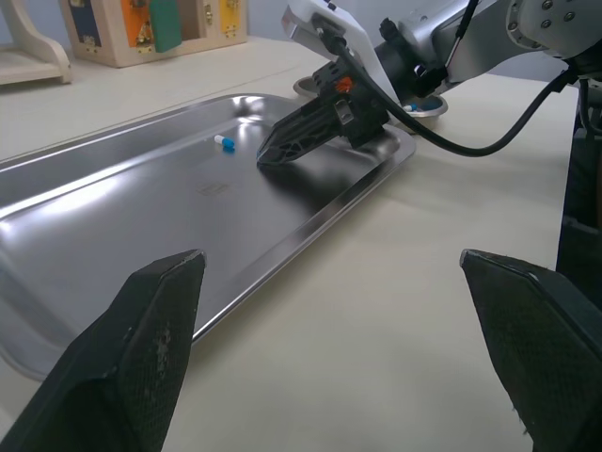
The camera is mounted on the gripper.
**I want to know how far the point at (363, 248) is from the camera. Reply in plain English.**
From the lens, the point at (363, 248) is about 228 mm away.

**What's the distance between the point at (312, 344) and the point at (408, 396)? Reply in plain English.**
Taking depth into account, the point at (312, 344) and the point at (408, 396) are 46 mm apart.

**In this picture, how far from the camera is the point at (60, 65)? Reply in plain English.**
The depth of the point at (60, 65) is 460 mm.

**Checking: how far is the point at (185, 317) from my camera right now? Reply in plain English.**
The z-distance from the camera to the point at (185, 317) is 85 mm.

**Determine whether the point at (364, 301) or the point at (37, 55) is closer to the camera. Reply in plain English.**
Of the point at (364, 301) and the point at (37, 55), the shallower in depth is the point at (364, 301).

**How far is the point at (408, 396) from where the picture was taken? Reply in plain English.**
From the viewpoint of this photo, the point at (408, 396) is 150 mm away.

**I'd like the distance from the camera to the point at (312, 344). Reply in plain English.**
The range from the camera to the point at (312, 344) is 169 mm.

